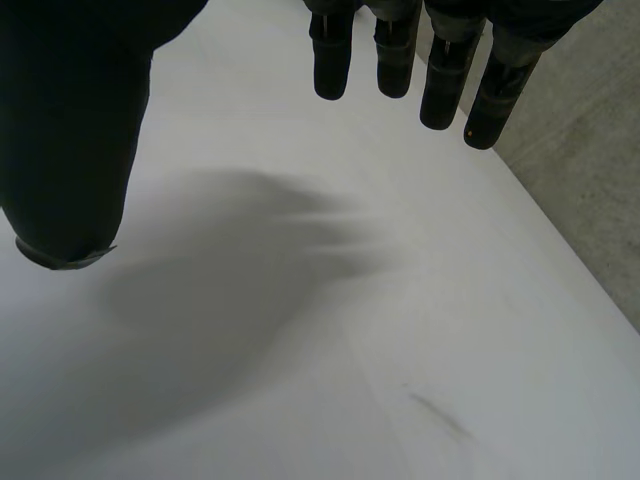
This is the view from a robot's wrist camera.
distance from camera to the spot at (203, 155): 8.2 in
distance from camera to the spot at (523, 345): 11.6 in
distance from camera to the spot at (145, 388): 5.0 in
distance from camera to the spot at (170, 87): 8.9 in
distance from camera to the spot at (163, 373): 5.3 in
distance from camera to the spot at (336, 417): 6.5 in
